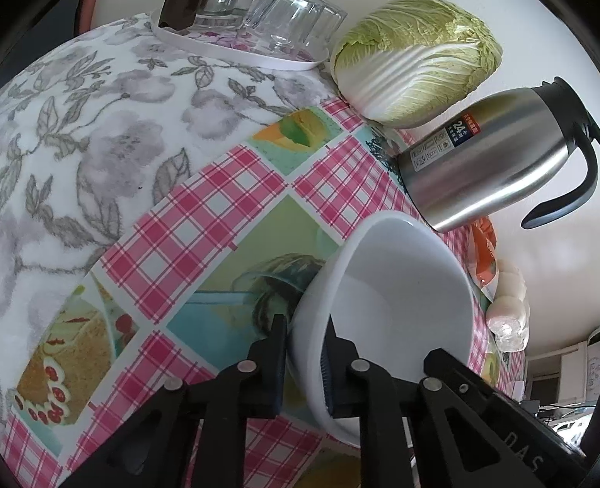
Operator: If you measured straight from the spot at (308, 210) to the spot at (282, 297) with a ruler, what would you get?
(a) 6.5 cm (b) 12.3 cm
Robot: a
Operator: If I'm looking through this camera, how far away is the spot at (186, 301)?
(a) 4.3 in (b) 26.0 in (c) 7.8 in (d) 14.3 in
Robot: a
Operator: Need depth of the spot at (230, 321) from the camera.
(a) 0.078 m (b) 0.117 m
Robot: b
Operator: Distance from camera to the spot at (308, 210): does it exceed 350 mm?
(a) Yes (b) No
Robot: b
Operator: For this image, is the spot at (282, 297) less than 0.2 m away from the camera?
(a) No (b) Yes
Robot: b
